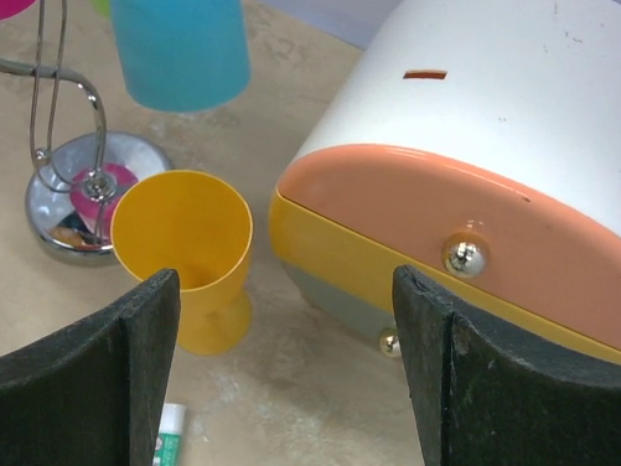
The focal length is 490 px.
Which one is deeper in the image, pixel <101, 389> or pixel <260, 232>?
pixel <260, 232>

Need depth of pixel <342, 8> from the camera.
about 59.4 centimeters

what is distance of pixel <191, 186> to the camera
about 31.3 centimeters

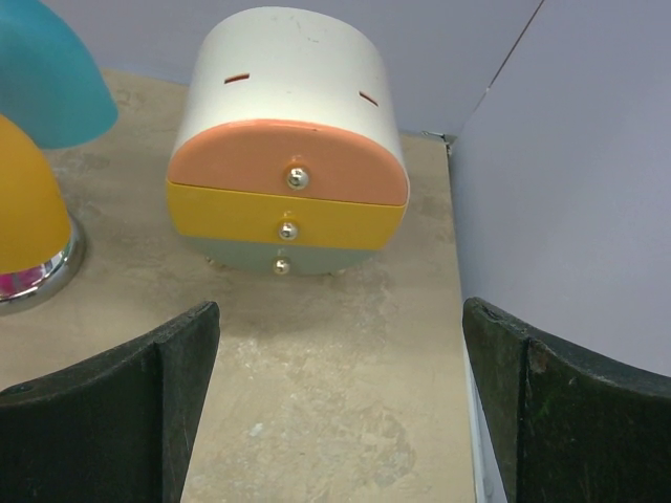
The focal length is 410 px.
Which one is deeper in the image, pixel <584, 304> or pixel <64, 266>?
pixel <64, 266>

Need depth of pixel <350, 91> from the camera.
about 35.2 centimeters

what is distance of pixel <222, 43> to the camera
about 37.5 centimeters

